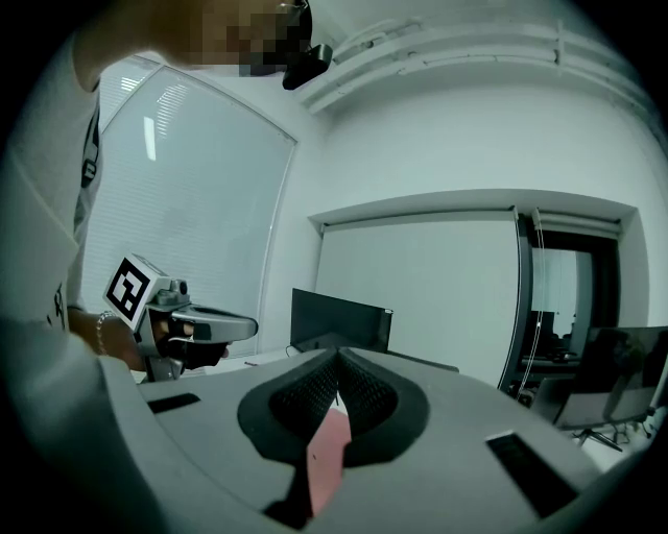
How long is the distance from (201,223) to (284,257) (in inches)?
24.07

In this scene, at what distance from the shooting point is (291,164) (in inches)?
46.42

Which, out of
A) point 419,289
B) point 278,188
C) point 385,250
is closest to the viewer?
point 419,289

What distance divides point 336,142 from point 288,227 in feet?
3.344

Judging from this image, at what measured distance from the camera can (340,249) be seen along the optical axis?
119.7 centimetres

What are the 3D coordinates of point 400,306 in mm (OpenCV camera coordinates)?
(395, 220, 866)

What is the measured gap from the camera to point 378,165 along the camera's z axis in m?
0.960

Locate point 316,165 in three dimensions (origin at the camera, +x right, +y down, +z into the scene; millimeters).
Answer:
(-156, -1021, 1387)

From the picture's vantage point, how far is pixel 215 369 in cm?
70.1

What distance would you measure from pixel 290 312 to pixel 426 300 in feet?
3.217

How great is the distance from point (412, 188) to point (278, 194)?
0.949 metres

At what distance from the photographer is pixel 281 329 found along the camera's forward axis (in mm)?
1168

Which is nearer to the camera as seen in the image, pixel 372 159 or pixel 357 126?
pixel 372 159

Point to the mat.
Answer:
(325, 459)

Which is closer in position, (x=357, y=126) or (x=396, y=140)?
(x=396, y=140)

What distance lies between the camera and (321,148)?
142.6 cm

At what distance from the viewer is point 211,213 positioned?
770 mm

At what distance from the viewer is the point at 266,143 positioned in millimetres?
989
